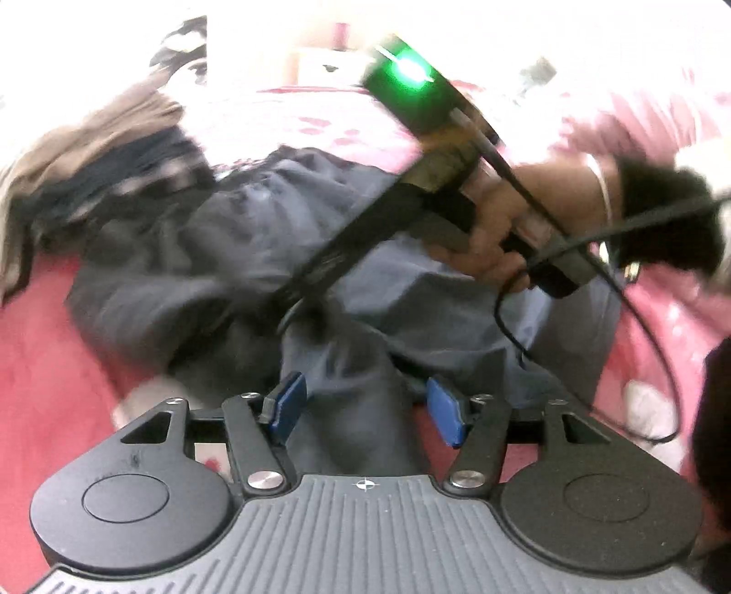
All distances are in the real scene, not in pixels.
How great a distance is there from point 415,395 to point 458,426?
13.0 cm

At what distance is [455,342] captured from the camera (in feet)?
0.847

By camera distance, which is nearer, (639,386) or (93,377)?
(93,377)

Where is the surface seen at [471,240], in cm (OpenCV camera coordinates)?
(5.4, -3.3, 17.6)

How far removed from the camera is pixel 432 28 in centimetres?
129.0

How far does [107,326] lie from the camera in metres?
0.205

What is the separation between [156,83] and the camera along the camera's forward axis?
26.9 cm

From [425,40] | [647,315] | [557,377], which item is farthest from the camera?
[425,40]

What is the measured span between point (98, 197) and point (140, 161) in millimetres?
64

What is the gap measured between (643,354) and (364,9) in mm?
2031

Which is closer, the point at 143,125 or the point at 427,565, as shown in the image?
the point at 427,565

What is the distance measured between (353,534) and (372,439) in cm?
13.6

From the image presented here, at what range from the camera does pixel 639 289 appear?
0.380 meters

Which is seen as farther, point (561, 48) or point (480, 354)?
point (561, 48)

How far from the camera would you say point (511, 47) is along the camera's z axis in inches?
42.90

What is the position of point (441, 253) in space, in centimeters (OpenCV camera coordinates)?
(4.0, -2.7, 18.9)

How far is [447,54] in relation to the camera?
1.328 m

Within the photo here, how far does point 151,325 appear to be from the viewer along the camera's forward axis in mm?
212

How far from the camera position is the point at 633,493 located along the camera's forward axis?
0.045 m

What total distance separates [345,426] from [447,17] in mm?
1821

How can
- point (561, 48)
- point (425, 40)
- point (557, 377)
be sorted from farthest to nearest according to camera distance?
point (425, 40), point (561, 48), point (557, 377)

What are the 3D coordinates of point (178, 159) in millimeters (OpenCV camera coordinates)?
(-225, -165, 327)

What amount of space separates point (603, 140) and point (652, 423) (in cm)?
38.8
